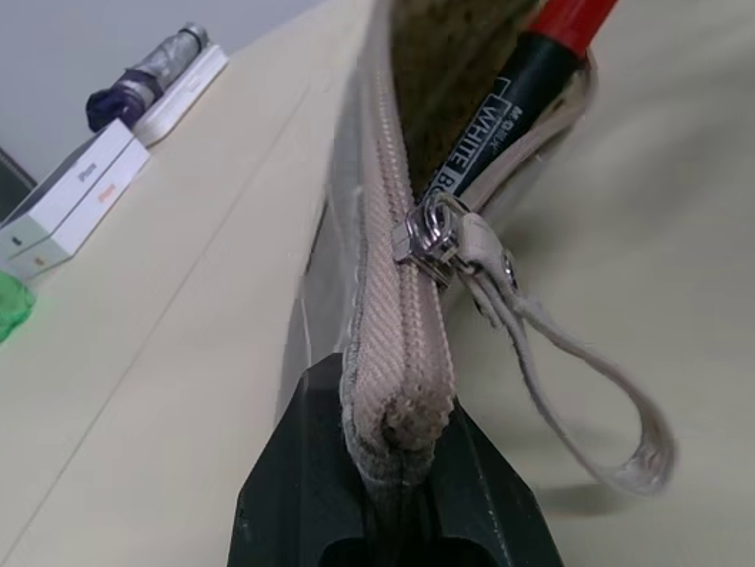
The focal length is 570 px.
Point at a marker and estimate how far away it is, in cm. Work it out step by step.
Position in the image: (550, 50)
Edges: (501, 73), (550, 103)
Size in pixels = √((550 − 501)² + (103 − 73)²) = 57 px
Physical size ≈ 1.4 cm
Distance = focal length × physical size / size in pixels = 570 × 1.4 / 57 = 14.0 cm
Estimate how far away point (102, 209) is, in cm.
55.3
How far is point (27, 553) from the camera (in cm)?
24.1
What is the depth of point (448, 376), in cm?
6.2
